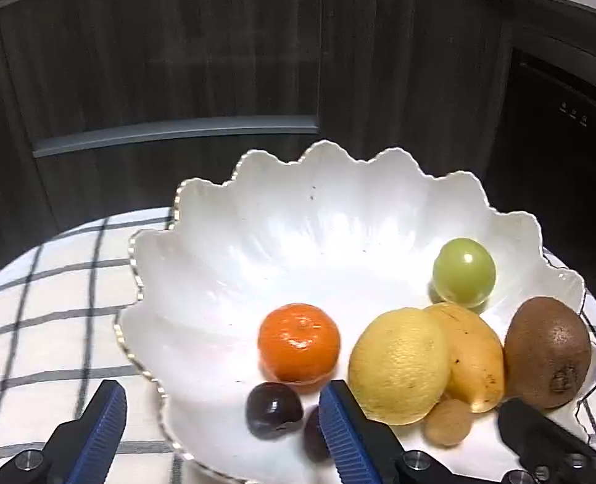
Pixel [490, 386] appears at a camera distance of 18 cm.
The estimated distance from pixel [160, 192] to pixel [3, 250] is 47 cm.
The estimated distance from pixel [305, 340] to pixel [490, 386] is 11 cm.
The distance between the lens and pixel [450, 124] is 76 cm.
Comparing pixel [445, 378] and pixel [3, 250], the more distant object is pixel [3, 250].
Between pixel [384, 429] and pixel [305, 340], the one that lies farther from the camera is pixel [305, 340].
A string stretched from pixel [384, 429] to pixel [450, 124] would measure 80 cm.
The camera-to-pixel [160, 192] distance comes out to 75 cm.
